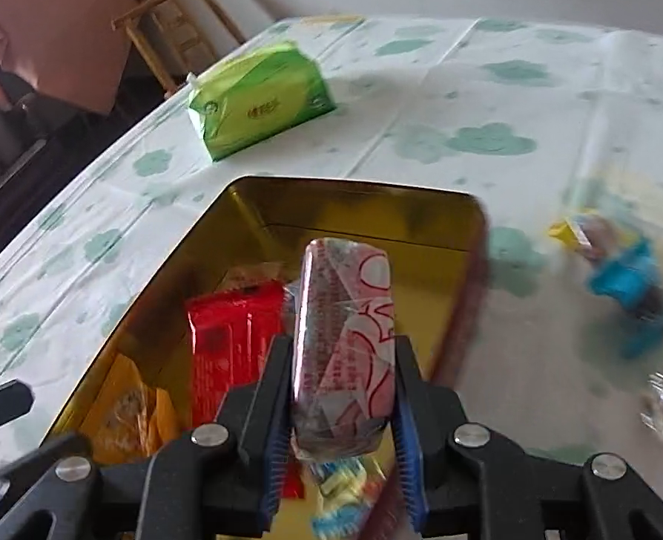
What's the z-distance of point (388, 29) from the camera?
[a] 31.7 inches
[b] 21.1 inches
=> b
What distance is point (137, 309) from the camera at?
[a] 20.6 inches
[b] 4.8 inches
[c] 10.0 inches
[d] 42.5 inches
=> c
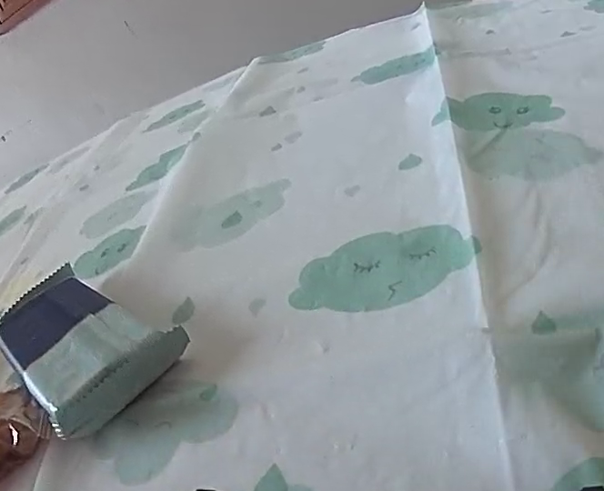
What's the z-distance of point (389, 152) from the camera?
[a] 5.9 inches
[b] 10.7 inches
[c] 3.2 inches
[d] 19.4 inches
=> b
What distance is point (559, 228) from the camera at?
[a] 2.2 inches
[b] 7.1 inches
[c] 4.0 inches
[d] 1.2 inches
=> b
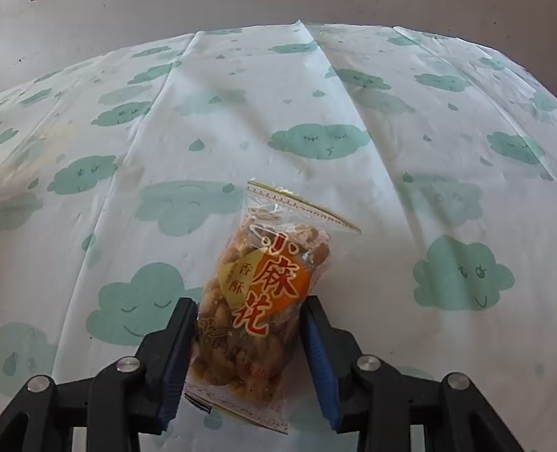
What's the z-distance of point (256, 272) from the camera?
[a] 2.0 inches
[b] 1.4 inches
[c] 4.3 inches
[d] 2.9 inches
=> c
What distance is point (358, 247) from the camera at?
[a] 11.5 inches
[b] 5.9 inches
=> b
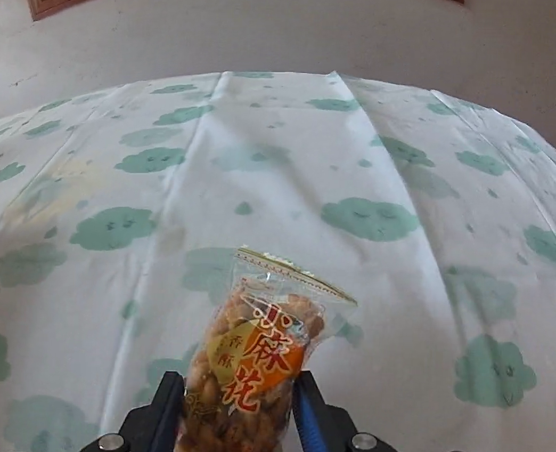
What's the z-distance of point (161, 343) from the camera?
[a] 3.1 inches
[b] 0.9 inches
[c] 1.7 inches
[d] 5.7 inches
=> d
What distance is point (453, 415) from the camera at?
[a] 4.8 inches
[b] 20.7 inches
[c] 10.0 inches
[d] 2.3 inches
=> a
